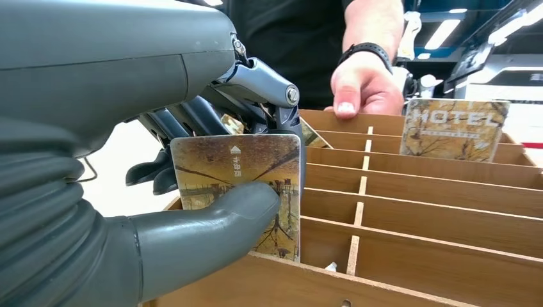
Euclidean the point at (479, 168)–the point at (435, 165) (mm) ... 21
the point at (479, 168) camera distance (mm) ... 146
measured depth of the point at (515, 174) (mm) ... 142
estimated depth of the point at (387, 160) (mm) ... 157
the point at (503, 174) distance from lens (mm) ... 143
est. distance the point at (528, 178) to the point at (387, 160) (mm) ... 69
the point at (528, 178) depth (from camera) (mm) ... 141
the point at (435, 165) depth estimate (mm) ... 151
